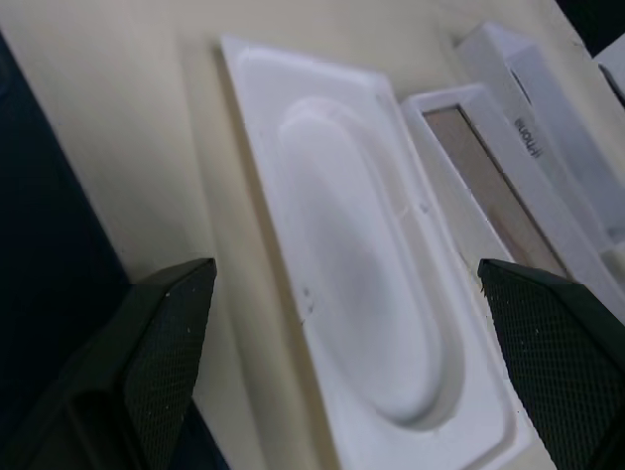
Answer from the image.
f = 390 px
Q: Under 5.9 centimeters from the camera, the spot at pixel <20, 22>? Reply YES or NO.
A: NO
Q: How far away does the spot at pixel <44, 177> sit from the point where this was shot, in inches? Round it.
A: 4 inches
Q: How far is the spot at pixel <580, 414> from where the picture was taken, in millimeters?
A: 64 millimeters
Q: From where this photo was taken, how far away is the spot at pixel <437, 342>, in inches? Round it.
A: 6 inches
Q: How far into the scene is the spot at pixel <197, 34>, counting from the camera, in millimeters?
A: 146 millimeters
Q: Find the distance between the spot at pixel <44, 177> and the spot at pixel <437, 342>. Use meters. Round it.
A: 0.14 meters
